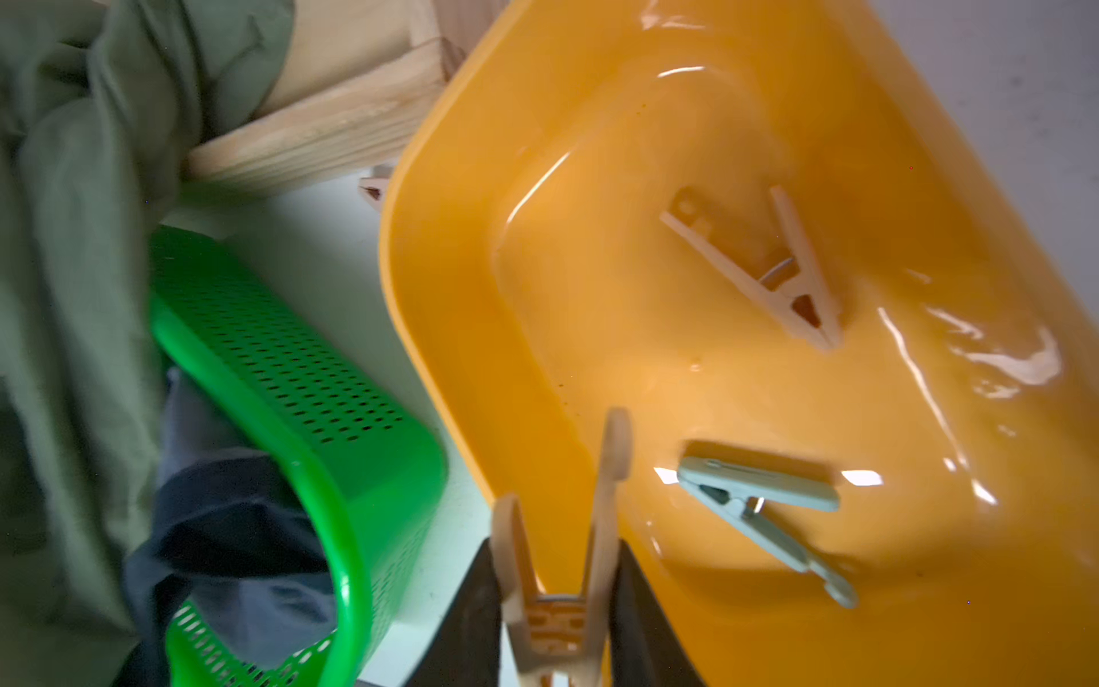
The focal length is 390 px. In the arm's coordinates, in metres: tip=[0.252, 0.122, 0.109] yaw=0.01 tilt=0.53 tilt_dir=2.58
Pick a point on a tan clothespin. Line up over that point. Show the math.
Tan clothespin: pixel (555, 626)
Going straight down, the gripper lands at: (555, 561)
Gap right in the picture ≈ 0.008 m
Gap up in the picture ≈ 0.002 m
Picture right, in the arm's axes = (cos(yaw), sin(yaw)) = (cos(0.01), sin(0.01)) = (1.000, 0.010)
Picture up, in the arm's axes = (-sin(yaw), cos(yaw)) = (-0.010, 1.000)
Move = gap right × picture right + gap up × picture up = 0.008 × (1.000, 0.010) + 0.002 × (-0.010, 1.000) = (0.008, 0.002) m
New position = tip + move = (0.252, 0.122) + (0.008, 0.002) = (0.260, 0.124) m
Distance to move = √(0.008² + 0.002²) = 0.008 m
Lined up already (within 0.02 m)? 0.008 < 0.02, so yes
